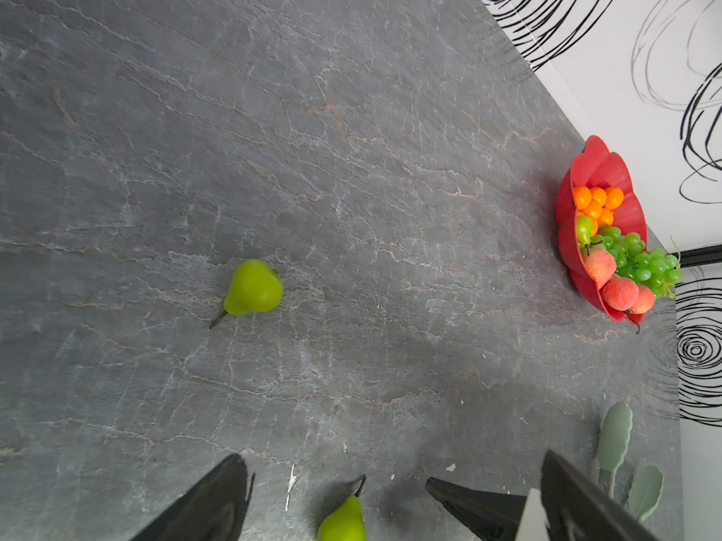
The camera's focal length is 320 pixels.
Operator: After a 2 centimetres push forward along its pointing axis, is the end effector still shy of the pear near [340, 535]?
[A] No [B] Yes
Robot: B
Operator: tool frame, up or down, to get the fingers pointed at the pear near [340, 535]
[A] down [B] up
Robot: A
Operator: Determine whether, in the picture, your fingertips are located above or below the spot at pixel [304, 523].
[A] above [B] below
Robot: A
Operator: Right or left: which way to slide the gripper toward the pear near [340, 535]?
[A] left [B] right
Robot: A
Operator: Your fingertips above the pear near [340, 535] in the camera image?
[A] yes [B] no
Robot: A
